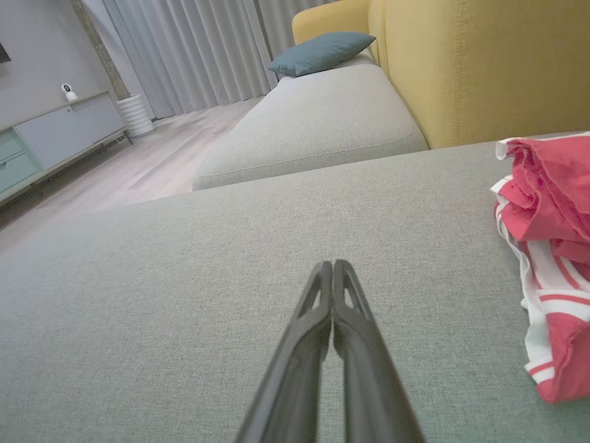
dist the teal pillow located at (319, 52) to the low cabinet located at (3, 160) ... 2.04 m.
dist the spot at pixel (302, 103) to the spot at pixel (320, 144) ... 0.36 m.
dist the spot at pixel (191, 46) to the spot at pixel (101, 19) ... 0.91 m.
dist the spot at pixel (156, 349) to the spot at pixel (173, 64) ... 4.17 m.
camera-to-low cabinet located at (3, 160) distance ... 2.04 m.
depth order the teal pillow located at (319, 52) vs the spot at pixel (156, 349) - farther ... The teal pillow located at (319, 52).
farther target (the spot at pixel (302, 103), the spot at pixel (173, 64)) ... The spot at pixel (173, 64).
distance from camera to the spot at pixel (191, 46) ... 3.62 m.
